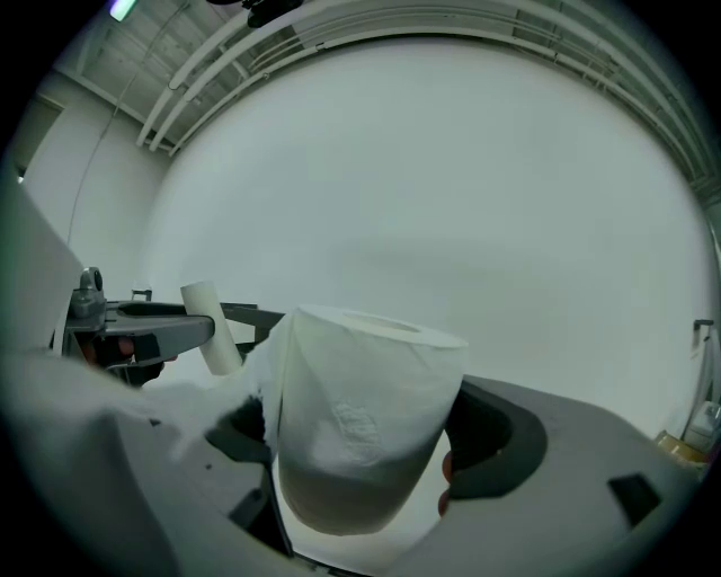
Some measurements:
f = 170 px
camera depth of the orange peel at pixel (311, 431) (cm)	no orange peel in view
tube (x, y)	(225, 352)
